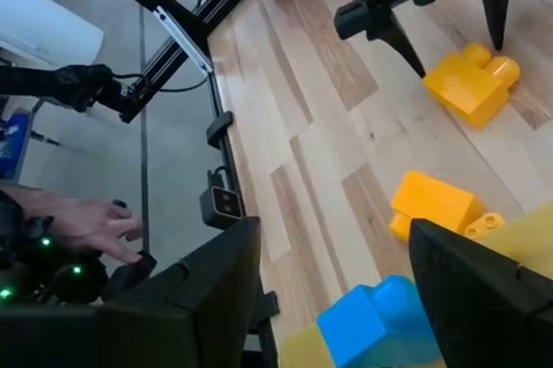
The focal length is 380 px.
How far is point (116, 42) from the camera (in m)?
4.029
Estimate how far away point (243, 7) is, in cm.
70.7
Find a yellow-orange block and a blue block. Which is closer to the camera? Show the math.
Yellow-orange block: pixel (469, 81), depth ~ 32.8 cm
Blue block: pixel (374, 324), depth ~ 20.4 cm
Comparison: 20.4 < 32.8
Answer: blue block
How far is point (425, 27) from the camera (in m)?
0.419
